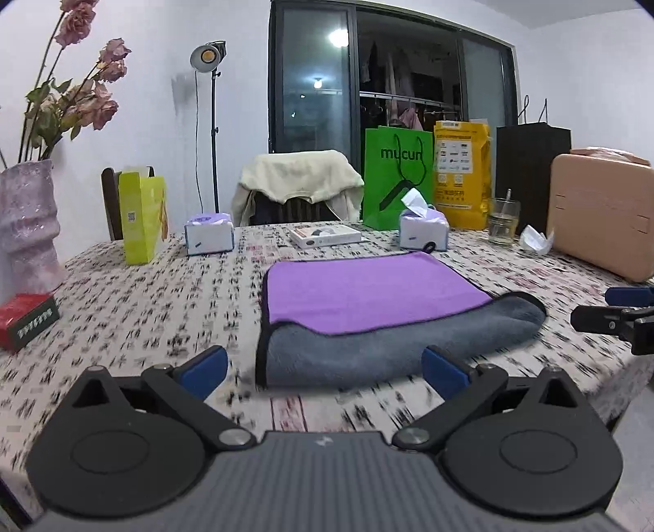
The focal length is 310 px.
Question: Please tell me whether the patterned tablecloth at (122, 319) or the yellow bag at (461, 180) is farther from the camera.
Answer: I think the yellow bag.

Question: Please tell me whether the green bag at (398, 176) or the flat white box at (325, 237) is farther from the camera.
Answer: I think the green bag.

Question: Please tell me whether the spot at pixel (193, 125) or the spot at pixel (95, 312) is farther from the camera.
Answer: I think the spot at pixel (193, 125).

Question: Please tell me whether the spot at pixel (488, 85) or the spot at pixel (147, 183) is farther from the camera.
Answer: I think the spot at pixel (488, 85).

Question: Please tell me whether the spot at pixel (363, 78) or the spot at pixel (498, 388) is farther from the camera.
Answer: I think the spot at pixel (363, 78).

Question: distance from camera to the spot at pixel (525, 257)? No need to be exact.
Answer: That's 54 cm.

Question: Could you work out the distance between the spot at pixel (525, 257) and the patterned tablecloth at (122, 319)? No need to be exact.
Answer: It's about 71 cm.

